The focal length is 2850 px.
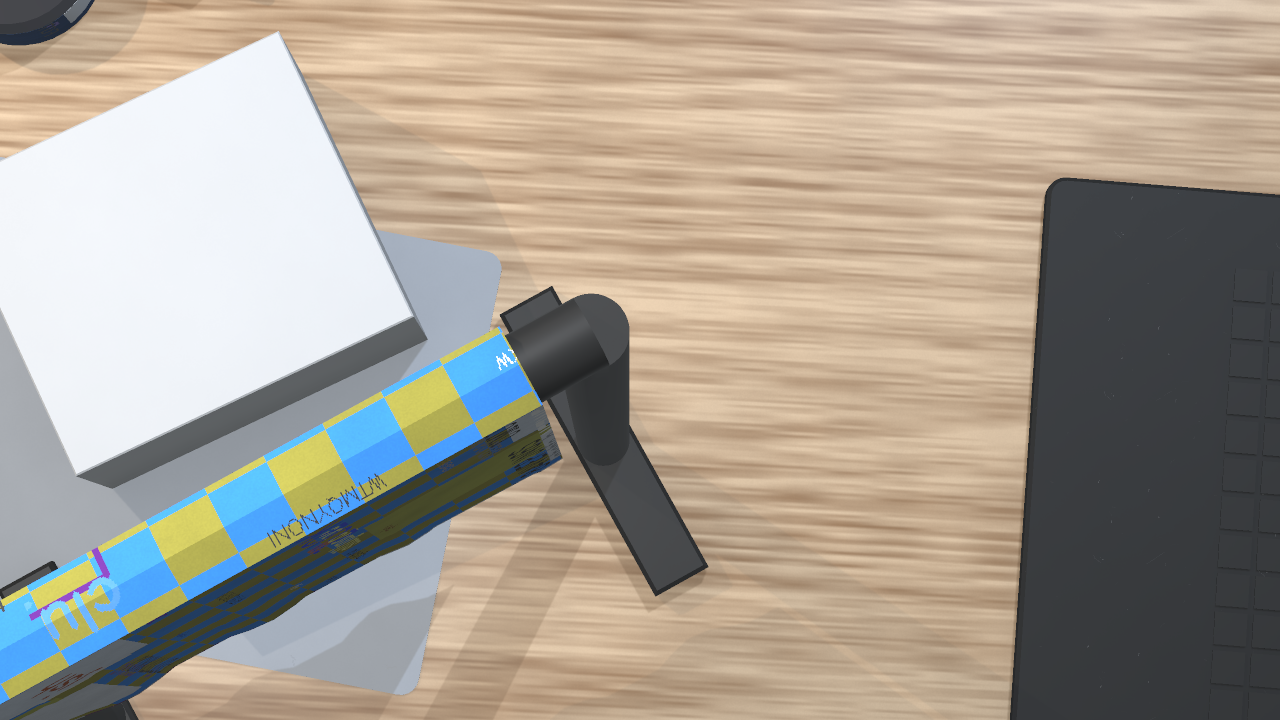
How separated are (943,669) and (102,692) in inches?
19.87

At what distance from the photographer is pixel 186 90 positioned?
1.34m

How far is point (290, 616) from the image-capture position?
1.41 metres

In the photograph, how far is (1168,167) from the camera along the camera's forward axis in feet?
4.72

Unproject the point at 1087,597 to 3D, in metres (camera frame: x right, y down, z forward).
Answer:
(0.220, 0.117, 1.403)

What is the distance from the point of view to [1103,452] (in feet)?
4.63

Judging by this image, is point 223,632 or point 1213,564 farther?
point 1213,564

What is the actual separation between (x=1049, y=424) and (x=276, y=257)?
1.278 feet

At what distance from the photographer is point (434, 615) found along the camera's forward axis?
4.637ft

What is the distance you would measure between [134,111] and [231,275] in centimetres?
9.1

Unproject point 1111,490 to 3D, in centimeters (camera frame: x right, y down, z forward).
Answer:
(23.3, 6.5, 140.9)

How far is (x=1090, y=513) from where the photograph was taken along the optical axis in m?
1.41

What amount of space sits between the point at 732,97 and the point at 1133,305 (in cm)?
22.6

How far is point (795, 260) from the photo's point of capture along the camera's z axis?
1.43m

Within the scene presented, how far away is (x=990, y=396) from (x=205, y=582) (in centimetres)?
58.9

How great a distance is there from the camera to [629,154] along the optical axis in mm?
1438

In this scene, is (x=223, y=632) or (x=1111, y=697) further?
(x=1111, y=697)

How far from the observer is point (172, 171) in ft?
4.39

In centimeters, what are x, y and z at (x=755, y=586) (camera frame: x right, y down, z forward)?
(5.7, 11.3, 141.5)

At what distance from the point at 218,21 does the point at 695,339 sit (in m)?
0.29
